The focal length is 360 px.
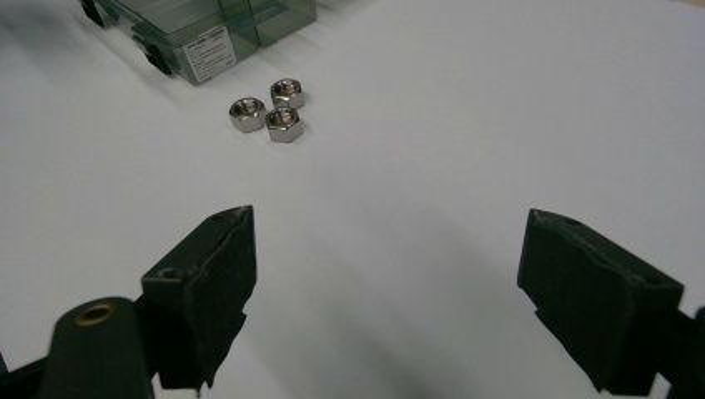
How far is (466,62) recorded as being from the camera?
10.53 inches

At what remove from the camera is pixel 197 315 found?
0.07 metres

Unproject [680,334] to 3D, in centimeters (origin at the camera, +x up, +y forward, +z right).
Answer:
(-2.3, 6.2, 5.7)

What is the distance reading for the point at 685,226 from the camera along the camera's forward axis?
17.7cm

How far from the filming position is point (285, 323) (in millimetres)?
163

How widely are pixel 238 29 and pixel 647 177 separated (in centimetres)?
28.1

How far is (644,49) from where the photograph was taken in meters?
0.26

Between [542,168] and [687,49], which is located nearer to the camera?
[542,168]

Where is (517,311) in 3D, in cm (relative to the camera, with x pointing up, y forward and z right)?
(-5.0, 15.9, 7.3)

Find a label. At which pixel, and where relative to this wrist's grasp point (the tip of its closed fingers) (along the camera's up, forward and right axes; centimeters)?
(205, 50), offset (11.3, 14.6, -11.4)

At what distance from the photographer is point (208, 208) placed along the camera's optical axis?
0.20 m

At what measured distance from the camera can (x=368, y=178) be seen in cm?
21.0

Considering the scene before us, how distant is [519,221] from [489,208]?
0.02 metres

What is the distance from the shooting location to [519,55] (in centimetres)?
26.8

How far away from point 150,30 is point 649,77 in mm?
343

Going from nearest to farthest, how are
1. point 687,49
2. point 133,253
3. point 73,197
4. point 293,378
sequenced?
point 293,378, point 133,253, point 73,197, point 687,49

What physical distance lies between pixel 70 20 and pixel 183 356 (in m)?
0.43

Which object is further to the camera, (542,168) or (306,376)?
(542,168)
